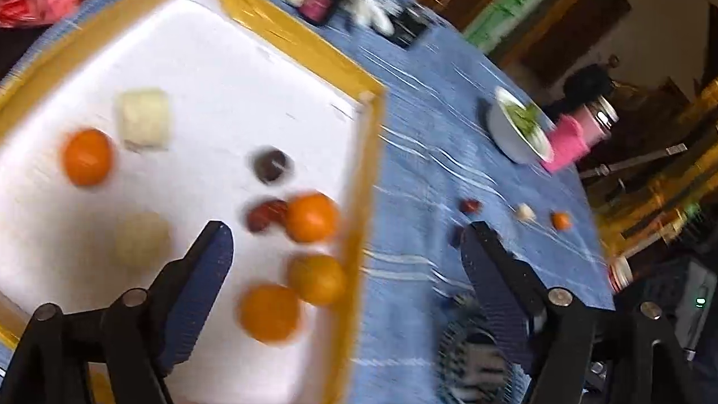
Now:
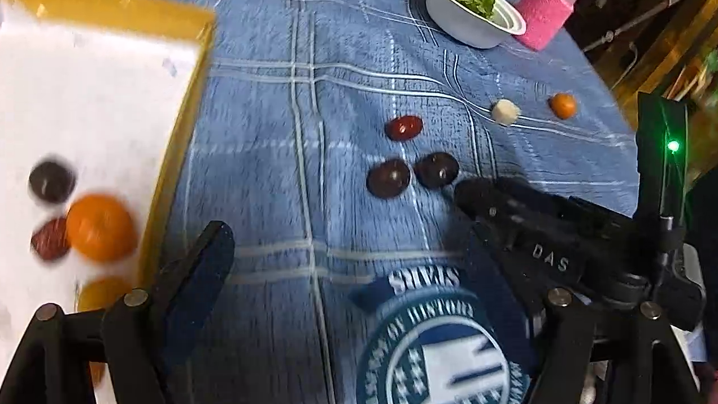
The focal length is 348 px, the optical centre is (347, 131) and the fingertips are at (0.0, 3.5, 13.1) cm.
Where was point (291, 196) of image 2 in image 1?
[417, 230]
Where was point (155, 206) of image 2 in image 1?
[354, 217]
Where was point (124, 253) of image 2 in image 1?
[330, 241]
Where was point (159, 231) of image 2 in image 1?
[360, 235]
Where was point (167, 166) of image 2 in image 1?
[358, 192]
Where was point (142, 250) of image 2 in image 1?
[345, 245]
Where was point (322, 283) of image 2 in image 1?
[430, 287]
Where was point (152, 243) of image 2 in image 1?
[357, 242]
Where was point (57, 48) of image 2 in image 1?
[244, 49]
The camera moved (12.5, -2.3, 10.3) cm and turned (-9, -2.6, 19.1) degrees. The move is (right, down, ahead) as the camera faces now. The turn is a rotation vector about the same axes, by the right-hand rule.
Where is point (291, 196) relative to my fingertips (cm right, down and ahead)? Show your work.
Match in image 1: (417, 230)
Lens distortion: small
With the camera's turn undone = (417, 230) rotated by (9, 2.6, -19.1) degrees = (451, 145)
Shift in x = 451 − 291 = 160 px
Pixels from centre = 451 − 347 = 104 px
Depth = (focal length × move right − pixels from centre × move ahead) / shift = (348 × 12.5 − 104 × 10.3) / 160 = (4350 − 1071.2) / 160 = 3278.8 / 160 = 20.5 cm
Right of the camera = (x − centre x) × depth / focal length = (291 − 347) × 20.5 / 348 = -3.3 cm
Down from the camera = (y − centre y) × depth / focal length = (196 − 131) × 20.5 / 348 = 3.8 cm
From the fingertips = (right, down, depth) − fingertips = (-3.3, 3.8, 20.5) − (0.0, 3.5, 13.1) = (-3.3, 0.3, 7.4) cm
Between the fingers? no
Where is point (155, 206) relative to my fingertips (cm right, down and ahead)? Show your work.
Match in image 1: (354, 217)
Lens distortion: too large to triangulate
Depth by eye ≈ 13.8 cm
Right of the camera ≈ -8.8 cm
Down from the camera ≈ 3.4 cm
From the fingertips = (right, down, depth) − fingertips = (-8.8, 3.4, 13.8) − (0.0, 3.5, 13.1) = (-8.8, -0.1, 0.7) cm
Between the fingers? no
